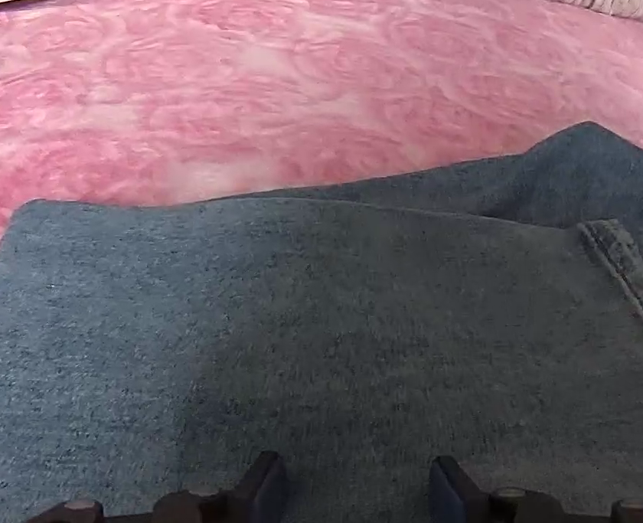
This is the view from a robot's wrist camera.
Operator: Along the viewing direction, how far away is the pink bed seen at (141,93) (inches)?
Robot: 16.3 in.
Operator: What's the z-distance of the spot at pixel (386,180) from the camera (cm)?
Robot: 29.9 cm.
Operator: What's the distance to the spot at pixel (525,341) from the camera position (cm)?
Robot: 21.7 cm.
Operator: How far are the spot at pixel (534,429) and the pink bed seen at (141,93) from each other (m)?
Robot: 0.366 m.
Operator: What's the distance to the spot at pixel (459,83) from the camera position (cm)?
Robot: 48.8 cm.
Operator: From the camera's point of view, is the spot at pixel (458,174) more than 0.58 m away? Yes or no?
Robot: No.
